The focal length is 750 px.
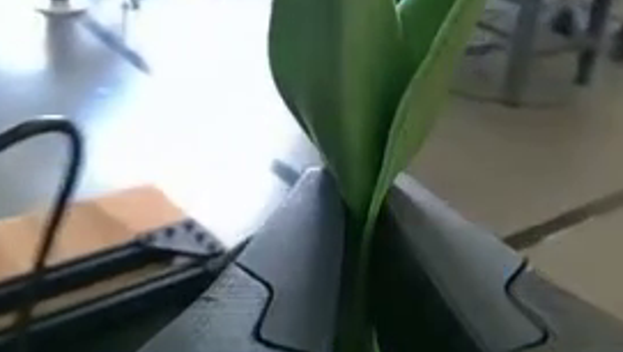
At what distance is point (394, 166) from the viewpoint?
0.098m

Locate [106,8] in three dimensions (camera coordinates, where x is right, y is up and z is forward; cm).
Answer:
(-107.8, 88.4, 384.2)

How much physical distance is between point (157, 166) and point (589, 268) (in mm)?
1380

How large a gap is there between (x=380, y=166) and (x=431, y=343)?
0.028 m

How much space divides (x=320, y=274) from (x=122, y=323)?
574mm

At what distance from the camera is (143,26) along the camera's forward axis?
364.9 centimetres

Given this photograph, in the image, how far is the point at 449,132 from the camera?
115.59 inches

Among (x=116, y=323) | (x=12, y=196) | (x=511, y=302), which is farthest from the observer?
(x=12, y=196)

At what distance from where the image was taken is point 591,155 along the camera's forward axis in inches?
113.13

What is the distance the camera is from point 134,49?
337.1cm

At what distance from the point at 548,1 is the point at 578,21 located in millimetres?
355

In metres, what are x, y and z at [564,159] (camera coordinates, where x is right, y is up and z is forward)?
(0.946, 0.066, 2.834)

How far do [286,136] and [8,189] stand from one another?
3.226ft

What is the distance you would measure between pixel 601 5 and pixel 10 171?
2.671 metres

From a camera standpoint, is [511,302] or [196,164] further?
[196,164]

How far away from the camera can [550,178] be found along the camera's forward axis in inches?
106.13

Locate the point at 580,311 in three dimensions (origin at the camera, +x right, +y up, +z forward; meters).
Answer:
(0.024, -0.012, 0.068)

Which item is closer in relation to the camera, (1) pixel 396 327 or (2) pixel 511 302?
(2) pixel 511 302

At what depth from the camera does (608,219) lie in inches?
97.62

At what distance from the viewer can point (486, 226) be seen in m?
2.386

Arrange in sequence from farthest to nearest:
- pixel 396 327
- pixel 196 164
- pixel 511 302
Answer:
pixel 196 164 → pixel 396 327 → pixel 511 302

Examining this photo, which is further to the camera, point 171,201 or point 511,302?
point 171,201

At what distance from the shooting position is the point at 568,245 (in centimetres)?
233.7
